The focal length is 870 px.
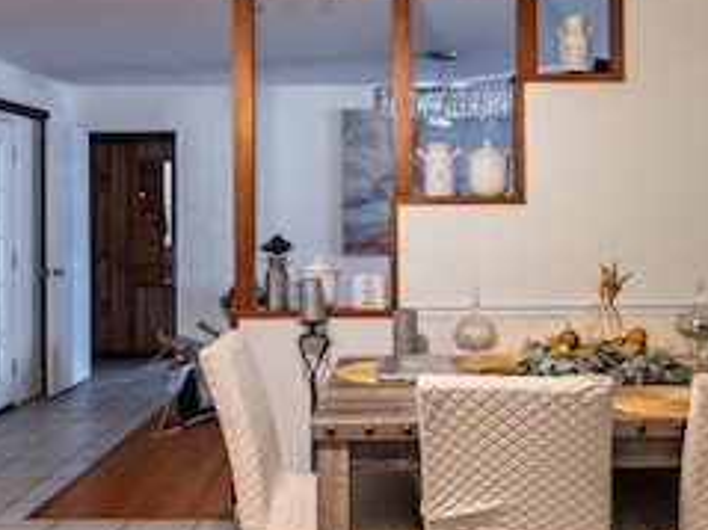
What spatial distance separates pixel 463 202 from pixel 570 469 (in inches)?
79.7

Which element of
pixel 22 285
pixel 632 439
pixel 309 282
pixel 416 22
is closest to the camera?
pixel 632 439

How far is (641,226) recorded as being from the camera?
12.6ft

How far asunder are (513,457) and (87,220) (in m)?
5.72

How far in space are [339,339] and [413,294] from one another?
385mm

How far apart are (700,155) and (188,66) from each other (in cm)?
361

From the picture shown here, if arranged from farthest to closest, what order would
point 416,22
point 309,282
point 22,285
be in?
point 22,285 → point 416,22 → point 309,282

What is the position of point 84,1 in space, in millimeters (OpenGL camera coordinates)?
(-1296, 1292, -4249)

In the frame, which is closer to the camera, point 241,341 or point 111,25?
point 241,341

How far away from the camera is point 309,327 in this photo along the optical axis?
3835mm

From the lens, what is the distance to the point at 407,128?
3.88m

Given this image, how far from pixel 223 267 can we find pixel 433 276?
11.4 ft

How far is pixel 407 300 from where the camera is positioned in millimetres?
3913

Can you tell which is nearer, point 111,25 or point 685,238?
point 685,238

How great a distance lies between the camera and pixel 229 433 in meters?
2.49

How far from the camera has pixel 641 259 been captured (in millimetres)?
3850

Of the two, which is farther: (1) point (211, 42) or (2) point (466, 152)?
(1) point (211, 42)

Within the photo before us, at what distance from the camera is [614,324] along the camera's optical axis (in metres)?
3.09

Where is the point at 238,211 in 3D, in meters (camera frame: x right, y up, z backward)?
(-0.51, 0.25, -3.96)

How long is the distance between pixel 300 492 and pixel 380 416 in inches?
25.5

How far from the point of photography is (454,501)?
208 cm

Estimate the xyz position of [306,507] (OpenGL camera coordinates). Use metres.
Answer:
(-0.13, -0.70, -2.60)

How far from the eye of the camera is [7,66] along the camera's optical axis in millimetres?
5916
